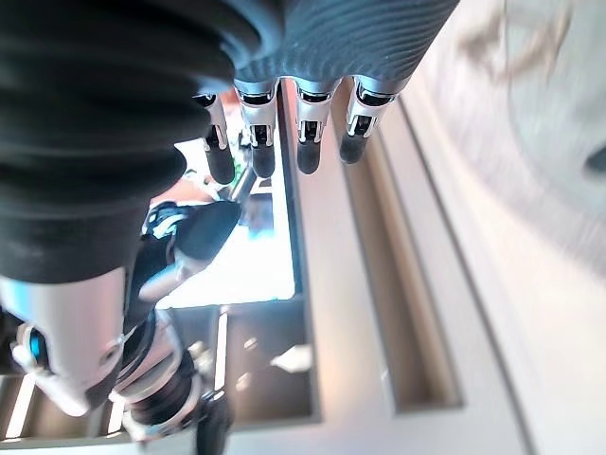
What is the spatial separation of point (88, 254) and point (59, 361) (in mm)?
83

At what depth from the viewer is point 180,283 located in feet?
0.541

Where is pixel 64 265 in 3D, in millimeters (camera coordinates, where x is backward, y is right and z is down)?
(-64, -48, 5)

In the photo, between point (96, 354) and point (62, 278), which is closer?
point (62, 278)

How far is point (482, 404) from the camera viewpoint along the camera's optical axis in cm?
125.9

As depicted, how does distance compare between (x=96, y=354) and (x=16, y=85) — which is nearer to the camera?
(x=16, y=85)

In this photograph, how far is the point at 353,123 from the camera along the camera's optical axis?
0.149 metres

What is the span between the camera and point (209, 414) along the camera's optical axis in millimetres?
300

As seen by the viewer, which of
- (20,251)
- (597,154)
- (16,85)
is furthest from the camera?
(597,154)

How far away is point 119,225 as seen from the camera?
0.065 metres

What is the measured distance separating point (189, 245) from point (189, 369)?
153mm

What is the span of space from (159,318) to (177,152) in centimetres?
18.2

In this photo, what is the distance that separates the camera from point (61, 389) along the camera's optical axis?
13.5 cm

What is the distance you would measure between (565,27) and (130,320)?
804mm

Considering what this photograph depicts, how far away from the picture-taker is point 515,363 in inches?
49.16

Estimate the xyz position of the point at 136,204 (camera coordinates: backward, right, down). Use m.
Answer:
(-0.063, -0.032, -0.008)

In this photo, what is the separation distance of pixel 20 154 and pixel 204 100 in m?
0.059

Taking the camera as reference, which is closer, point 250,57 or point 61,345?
point 250,57

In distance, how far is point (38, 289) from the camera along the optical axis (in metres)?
0.080

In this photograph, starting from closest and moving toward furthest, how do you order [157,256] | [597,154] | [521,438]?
1. [157,256]
2. [597,154]
3. [521,438]

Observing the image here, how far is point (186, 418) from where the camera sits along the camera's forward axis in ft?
0.863

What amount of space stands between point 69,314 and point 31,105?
0.244ft

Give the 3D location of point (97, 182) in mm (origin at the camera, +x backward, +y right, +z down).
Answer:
(-47, -30, -9)
